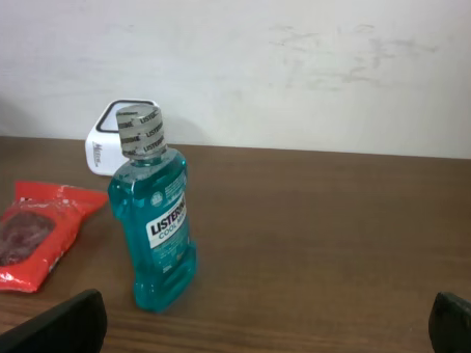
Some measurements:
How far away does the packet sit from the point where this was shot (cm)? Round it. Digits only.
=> 31
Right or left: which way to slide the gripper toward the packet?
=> left
